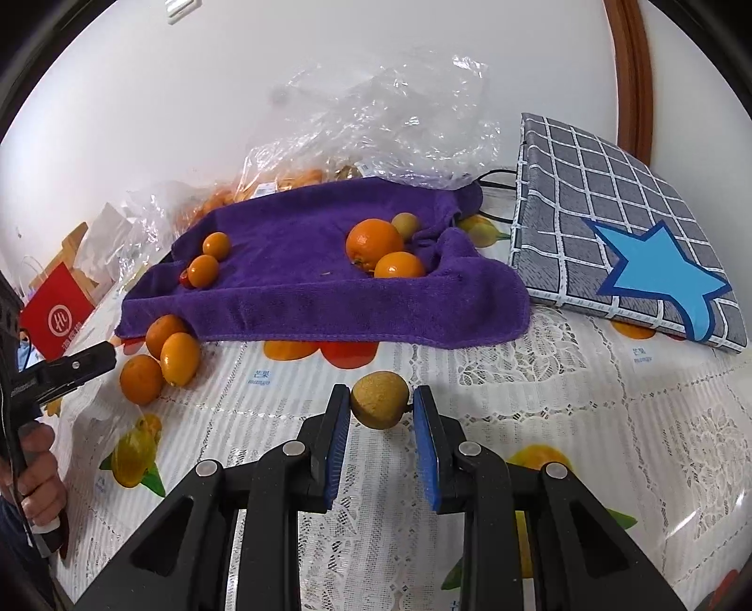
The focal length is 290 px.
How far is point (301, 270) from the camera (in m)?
0.246
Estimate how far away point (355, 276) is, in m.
0.221
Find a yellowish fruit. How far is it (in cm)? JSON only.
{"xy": [379, 395], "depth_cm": 11.0}
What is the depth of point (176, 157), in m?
0.451
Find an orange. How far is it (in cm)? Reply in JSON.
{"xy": [372, 238], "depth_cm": 20.0}
